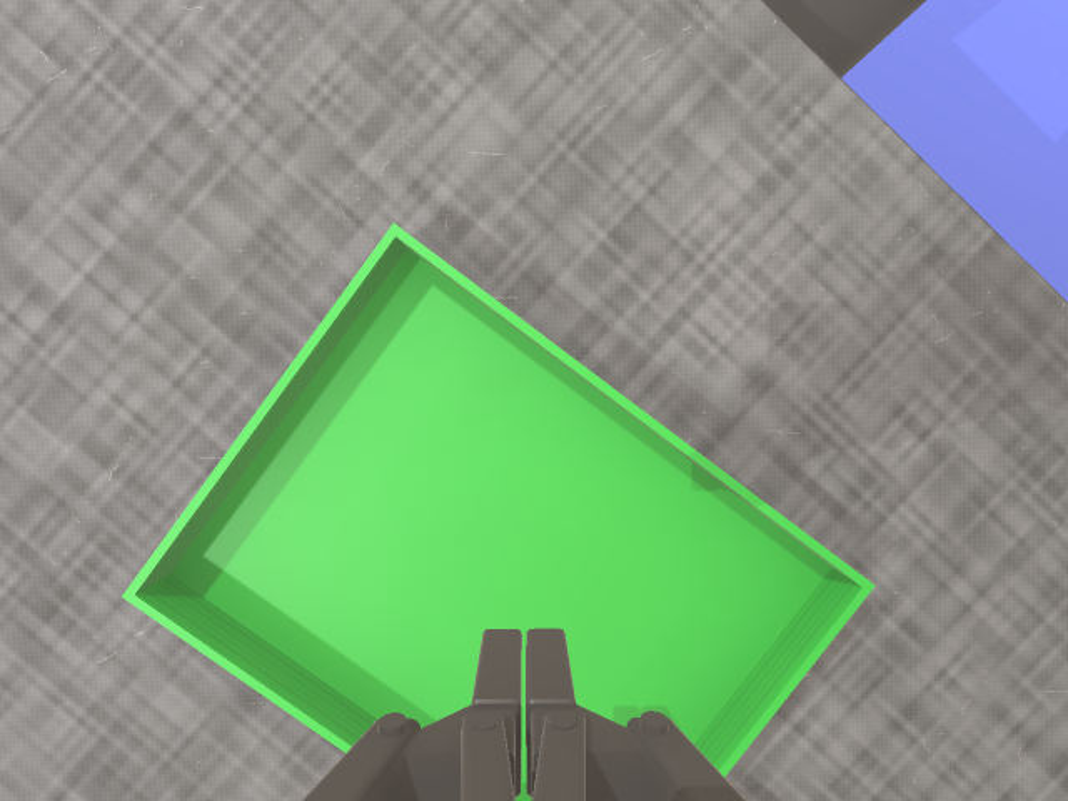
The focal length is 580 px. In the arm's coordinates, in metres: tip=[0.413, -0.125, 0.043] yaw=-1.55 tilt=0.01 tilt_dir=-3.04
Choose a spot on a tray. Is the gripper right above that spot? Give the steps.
Tray: at (478, 524)
Where the gripper would land: (524, 550)
Error right in the picture ≈ -0.017 m
Error up in the picture ≈ 0.010 m
Picture right, in the arm's axes = (cos(yaw), sin(yaw)) = (cos(-1.55), sin(-1.55)) = (0.021, -1.000)
Picture up, in the arm's axes = (-sin(yaw), cos(yaw)) = (1.000, 0.021)
Move = error right × picture right + error up × picture up = -0.017 × (0.021, -1.000) + 0.010 × (1.000, 0.021) = (0.010, 0.017) m
New position = tip + move = (0.413, -0.125) + (0.010, 0.017) = (0.423, -0.108) m
Distance to move = √(0.010² + 0.017²) = 0.01972 m
Lined up (within 0.02 m)? 0.01972 < 0.02, so yes
